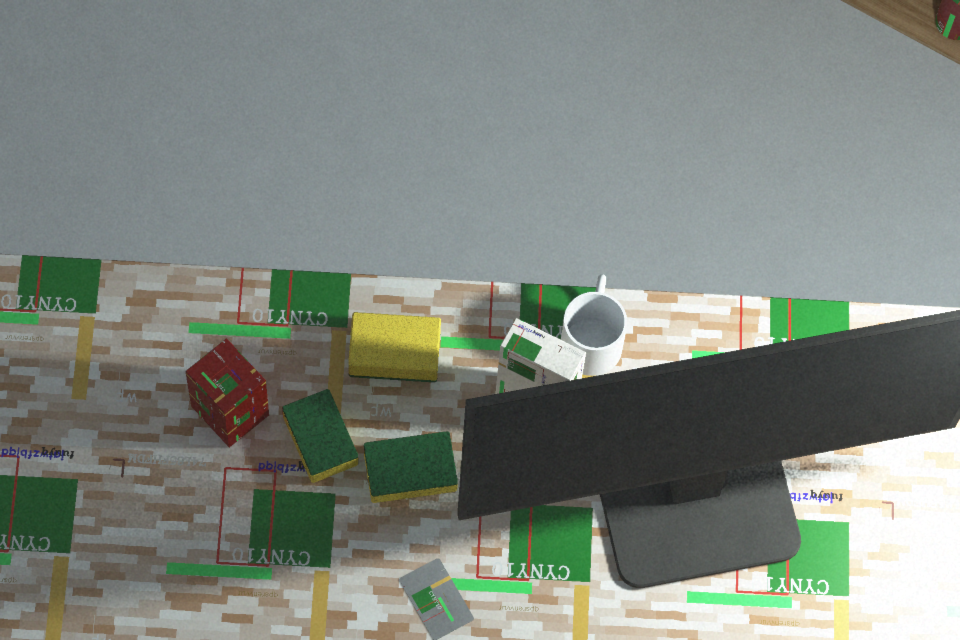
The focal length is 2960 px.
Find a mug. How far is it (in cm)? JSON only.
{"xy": [596, 328], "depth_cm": 356.5}
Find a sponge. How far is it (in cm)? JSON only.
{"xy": [320, 435], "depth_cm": 347.1}
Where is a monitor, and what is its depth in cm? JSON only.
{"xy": [707, 440], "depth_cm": 325.5}
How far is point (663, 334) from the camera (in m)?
3.57
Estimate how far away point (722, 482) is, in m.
3.44
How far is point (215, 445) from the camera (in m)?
3.50
